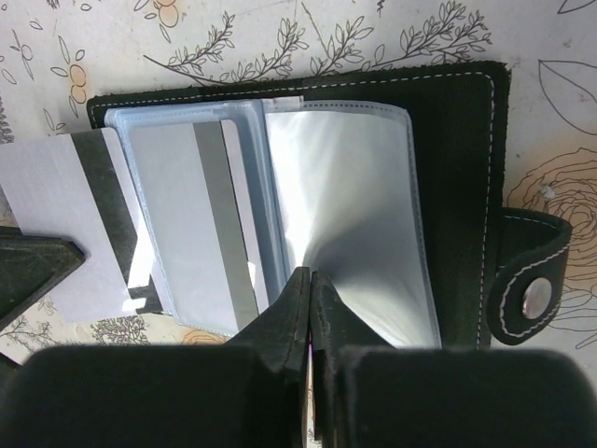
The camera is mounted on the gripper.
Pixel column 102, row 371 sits 0.033 m from the camera.
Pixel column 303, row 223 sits 0.139 m from the camera.
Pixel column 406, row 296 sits 0.134 m from the camera.
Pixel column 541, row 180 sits 0.111 m from the camera.
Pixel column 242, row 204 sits 0.145 m from the camera.
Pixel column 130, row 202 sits 0.168 m from the camera.
